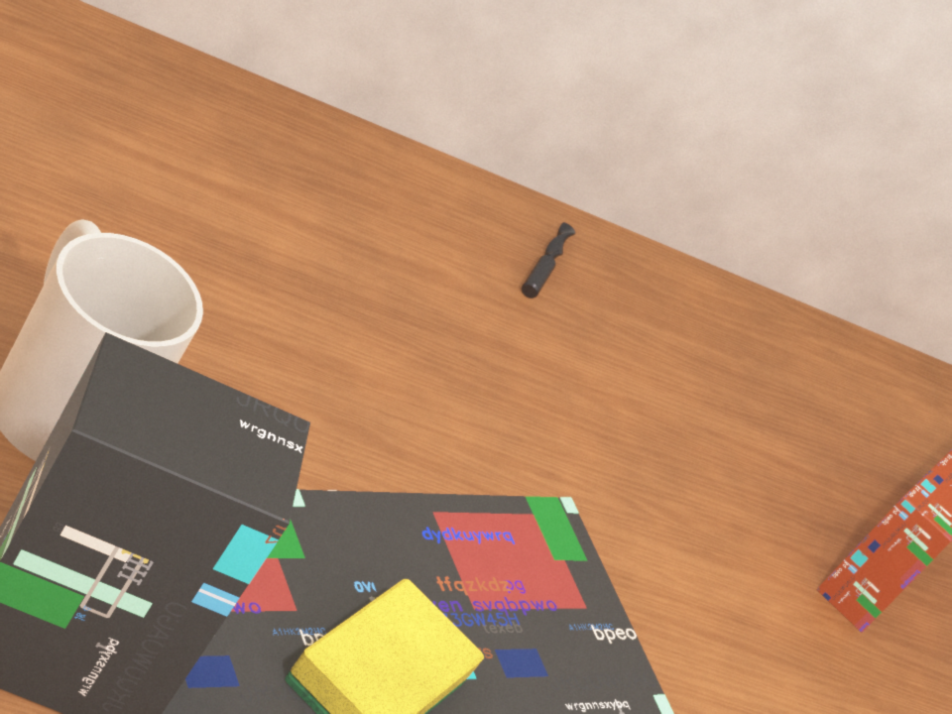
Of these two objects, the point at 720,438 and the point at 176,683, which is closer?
the point at 176,683

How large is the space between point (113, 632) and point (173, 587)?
0.041 metres

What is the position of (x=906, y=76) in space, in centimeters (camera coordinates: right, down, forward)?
(28.2, -18.3, 137.8)

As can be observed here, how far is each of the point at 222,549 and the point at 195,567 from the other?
0.65 inches

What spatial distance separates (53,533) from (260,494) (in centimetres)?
8.9

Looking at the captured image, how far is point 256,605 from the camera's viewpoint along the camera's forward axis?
1.049 m

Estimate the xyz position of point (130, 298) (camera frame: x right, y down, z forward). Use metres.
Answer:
(-0.175, -0.029, 1.066)

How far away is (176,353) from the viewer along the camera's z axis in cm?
101.6

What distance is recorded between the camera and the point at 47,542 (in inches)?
34.58

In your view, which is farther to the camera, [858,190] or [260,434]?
[858,190]

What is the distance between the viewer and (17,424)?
1.038 meters

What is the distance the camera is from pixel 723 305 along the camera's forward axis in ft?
4.762

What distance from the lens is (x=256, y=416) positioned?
0.894m

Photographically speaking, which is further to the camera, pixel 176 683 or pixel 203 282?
pixel 203 282

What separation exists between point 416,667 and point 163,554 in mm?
201

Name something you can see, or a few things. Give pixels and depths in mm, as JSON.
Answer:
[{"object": "mug", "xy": [68, 338], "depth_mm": 999}]

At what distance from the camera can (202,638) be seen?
908mm

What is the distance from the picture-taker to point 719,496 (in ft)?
4.260
